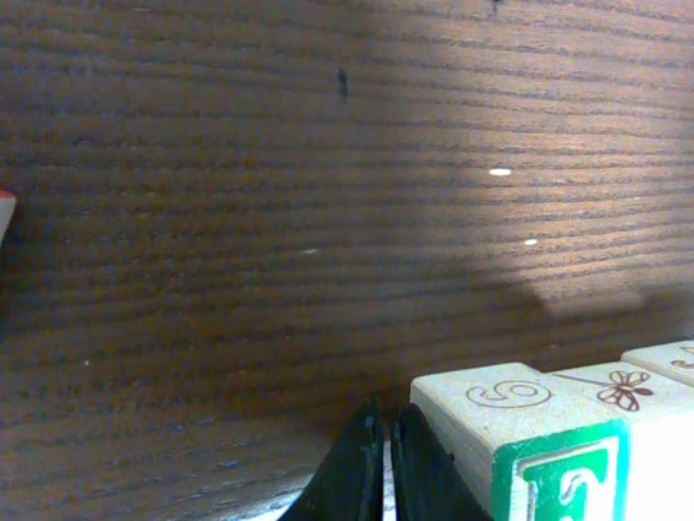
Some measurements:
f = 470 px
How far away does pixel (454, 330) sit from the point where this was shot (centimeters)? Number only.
10.0
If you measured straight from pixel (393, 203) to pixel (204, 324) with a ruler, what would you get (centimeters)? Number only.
4.2
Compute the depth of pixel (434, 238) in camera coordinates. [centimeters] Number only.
9.6
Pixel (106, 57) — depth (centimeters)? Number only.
7.5
